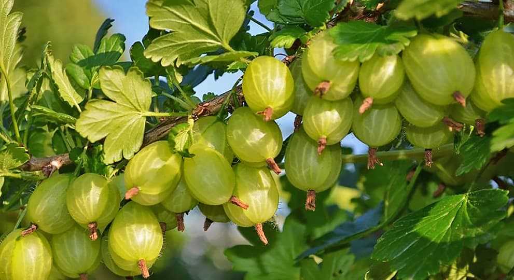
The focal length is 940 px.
estimated 3D distance, the ripe gooseberry near (311, 166) to the green leaf near (117, 113) ... 7.0cm
the spot at pixel (420, 192) depth from viewpoint ... 46.6cm
viewer distance to the dark green leaf near (369, 39) ... 29.8cm
